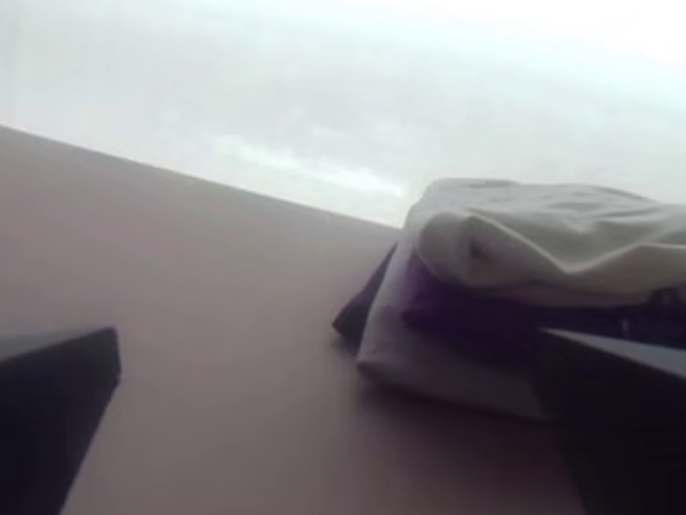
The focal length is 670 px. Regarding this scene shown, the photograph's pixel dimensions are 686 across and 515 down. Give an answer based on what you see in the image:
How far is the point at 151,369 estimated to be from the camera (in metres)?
0.34

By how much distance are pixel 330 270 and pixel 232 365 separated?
145mm

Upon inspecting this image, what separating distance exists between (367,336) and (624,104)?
41.5cm

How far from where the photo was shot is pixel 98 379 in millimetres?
99

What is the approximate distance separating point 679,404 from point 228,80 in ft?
2.22

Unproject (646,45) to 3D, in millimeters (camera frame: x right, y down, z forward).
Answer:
(304, -203, 594)

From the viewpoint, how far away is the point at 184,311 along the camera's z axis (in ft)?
1.30

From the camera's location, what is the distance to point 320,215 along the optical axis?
58.1 centimetres

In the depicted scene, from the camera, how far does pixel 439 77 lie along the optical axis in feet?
2.13

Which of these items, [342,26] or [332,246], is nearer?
[332,246]

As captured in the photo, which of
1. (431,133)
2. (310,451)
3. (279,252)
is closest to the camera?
(310,451)

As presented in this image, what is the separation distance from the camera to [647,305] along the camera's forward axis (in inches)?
12.34

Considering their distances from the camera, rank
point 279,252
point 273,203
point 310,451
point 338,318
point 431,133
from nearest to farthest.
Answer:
point 310,451, point 338,318, point 279,252, point 273,203, point 431,133

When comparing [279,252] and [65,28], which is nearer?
[279,252]

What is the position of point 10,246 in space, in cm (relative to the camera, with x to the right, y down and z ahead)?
(-22.5, -0.2, 41.6)

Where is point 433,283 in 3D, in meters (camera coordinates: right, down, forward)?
(0.046, 0.014, 0.341)

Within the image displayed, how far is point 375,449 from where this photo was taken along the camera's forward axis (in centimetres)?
31.6

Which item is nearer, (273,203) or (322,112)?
(273,203)

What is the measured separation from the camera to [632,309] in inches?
12.42

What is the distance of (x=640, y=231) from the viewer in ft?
1.11

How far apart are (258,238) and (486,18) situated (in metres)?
0.32

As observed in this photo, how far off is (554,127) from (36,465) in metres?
0.64

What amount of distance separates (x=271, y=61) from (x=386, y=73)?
4.83 inches
